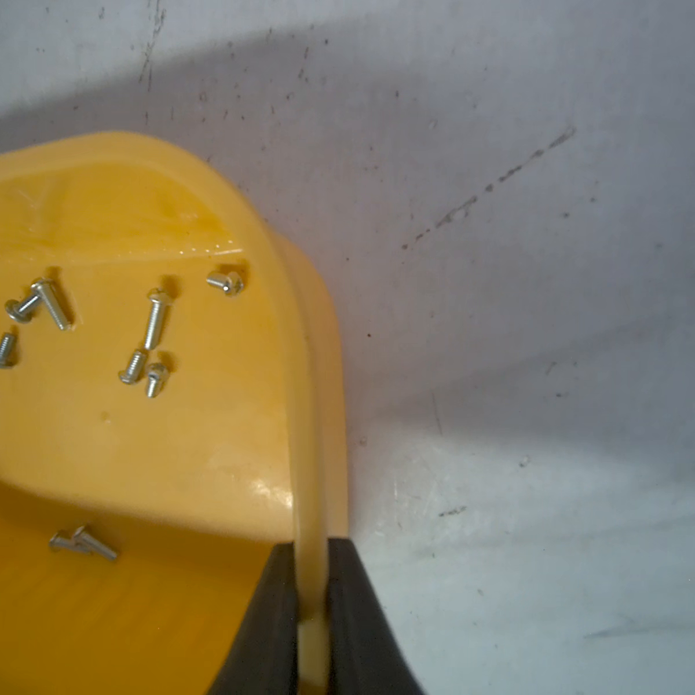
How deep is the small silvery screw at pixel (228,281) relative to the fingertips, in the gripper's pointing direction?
roughly 7.8 cm
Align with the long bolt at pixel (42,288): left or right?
left
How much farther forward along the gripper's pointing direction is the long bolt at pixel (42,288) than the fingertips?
roughly 10.7 cm
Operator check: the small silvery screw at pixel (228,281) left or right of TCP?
left
